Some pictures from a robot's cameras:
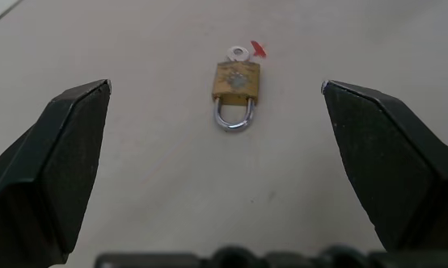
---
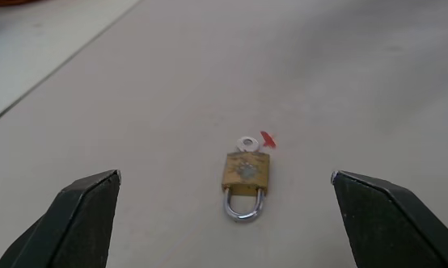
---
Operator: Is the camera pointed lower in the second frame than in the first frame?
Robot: No.
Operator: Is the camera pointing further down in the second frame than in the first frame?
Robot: No.
